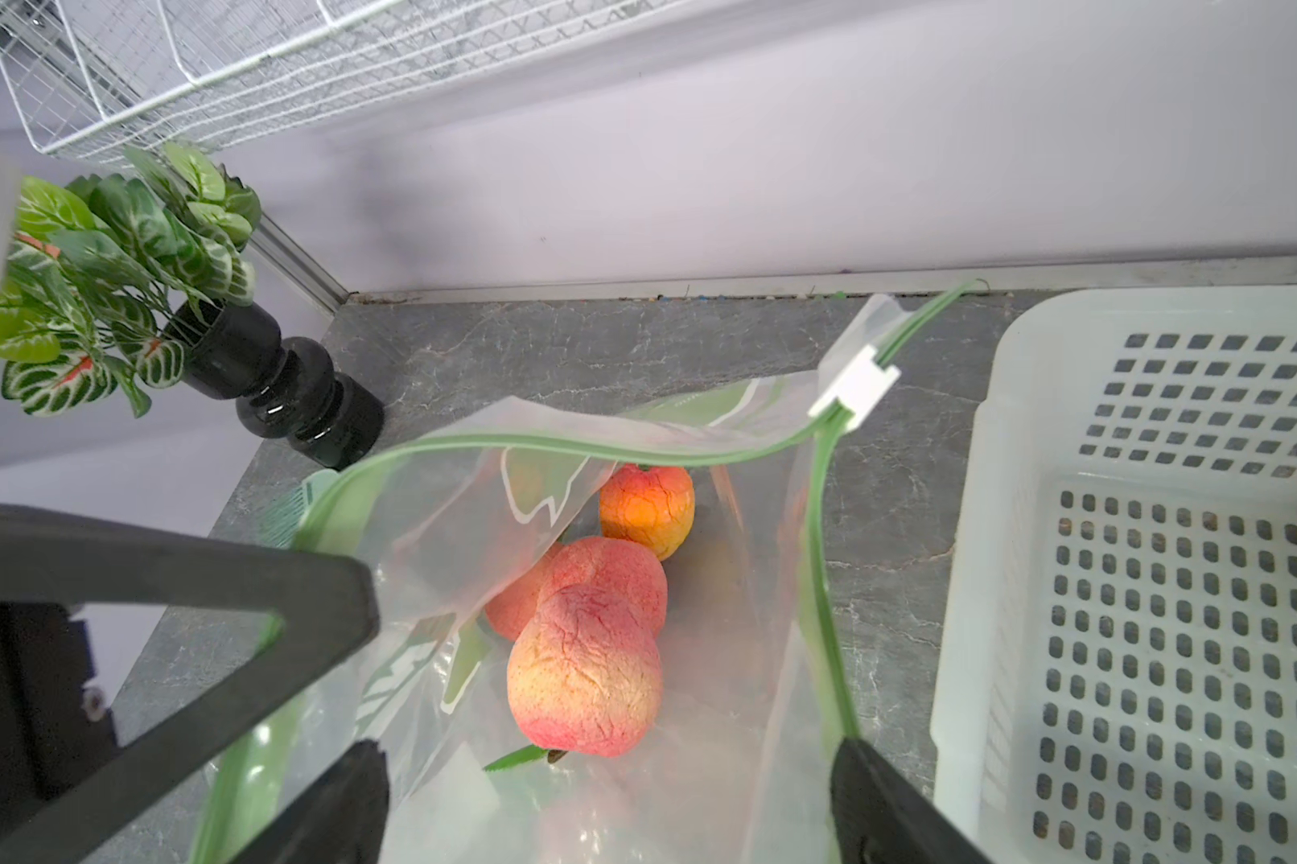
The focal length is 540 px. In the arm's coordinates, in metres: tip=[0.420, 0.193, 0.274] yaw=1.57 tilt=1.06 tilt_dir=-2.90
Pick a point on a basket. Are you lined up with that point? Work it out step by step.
Basket: at (1155, 695)
Spot straight below the gripper: (792, 808)
Error right in the picture ≈ 0.173 m
Error up in the picture ≈ 0.042 m
Picture right, in the arm's axes = (cos(yaw), sin(yaw)) = (cos(1.57), sin(1.57)) = (0.001, 1.000)
Picture up, in the arm's axes = (-sin(yaw), cos(yaw)) = (-1.000, 0.001)
Move = error right * picture right + error up * picture up = 0.173 * (0.001, 1.000) + 0.042 * (-1.000, 0.001) = (-0.042, 0.173) m
Target = tip + move = (0.420, 0.193) + (-0.042, 0.173) = (0.378, 0.366) m
Length of the move = sqrt((-0.042)^2 + 0.173^2) = 0.178 m
Lined up (within 0.02 m)? 0.178 >= 0.02, so no
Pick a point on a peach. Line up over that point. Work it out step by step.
Peach: at (586, 681)
Spot straight below the gripper: (792, 808)
Error right in the picture ≈ -0.064 m
Error up in the picture ≈ 0.042 m
Picture right, in the arm's axes = (cos(yaw), sin(yaw)) = (cos(1.57), sin(1.57)) = (0.001, 1.000)
Picture up, in the arm's axes = (-sin(yaw), cos(yaw)) = (-1.000, 0.001)
Move = error right * picture right + error up * picture up = -0.064 * (0.001, 1.000) + 0.042 * (-1.000, 0.001) = (-0.042, -0.064) m
Target = tip + move = (0.420, 0.193) + (-0.042, -0.064) = (0.378, 0.129) m
Length of the move = sqrt((-0.042)^2 + (-0.064)^2) = 0.077 m
Lined up before the move (within 0.02 m)? 0.077 >= 0.02, so no
